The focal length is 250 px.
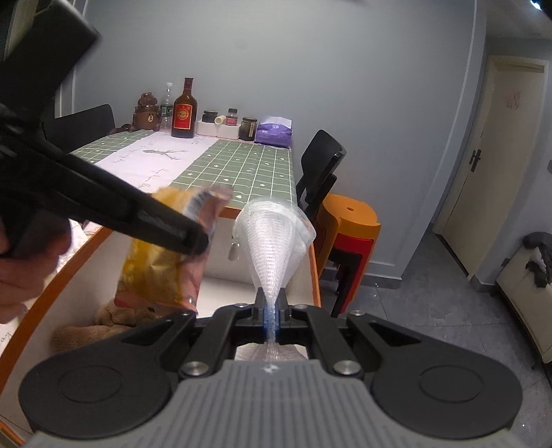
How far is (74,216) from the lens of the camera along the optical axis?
8.1 centimetres

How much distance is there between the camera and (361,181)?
1206mm

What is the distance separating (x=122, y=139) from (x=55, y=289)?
91.0cm

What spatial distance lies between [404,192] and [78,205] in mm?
1393

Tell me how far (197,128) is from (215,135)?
86 millimetres

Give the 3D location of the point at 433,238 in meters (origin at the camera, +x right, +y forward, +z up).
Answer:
(1.667, 2.308, -0.073)

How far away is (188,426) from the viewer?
0.117 ft

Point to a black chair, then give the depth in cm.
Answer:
(321, 172), 64.6 cm

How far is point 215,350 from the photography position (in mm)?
64

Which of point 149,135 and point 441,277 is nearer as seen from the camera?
point 149,135

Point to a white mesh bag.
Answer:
(276, 241)

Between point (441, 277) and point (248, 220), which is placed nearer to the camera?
point (248, 220)

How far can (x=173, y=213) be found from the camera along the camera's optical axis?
116 mm

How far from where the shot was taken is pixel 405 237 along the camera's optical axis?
1.370 meters

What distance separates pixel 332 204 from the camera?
1.069 metres

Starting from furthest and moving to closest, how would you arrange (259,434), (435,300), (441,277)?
1. (441,277)
2. (435,300)
3. (259,434)

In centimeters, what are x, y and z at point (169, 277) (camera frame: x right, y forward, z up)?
(-6.8, 16.0, -3.0)

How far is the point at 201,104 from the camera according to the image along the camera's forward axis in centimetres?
102.8

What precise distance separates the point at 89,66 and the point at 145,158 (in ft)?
2.892

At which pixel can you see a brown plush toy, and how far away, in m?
(104, 324), 0.193 m
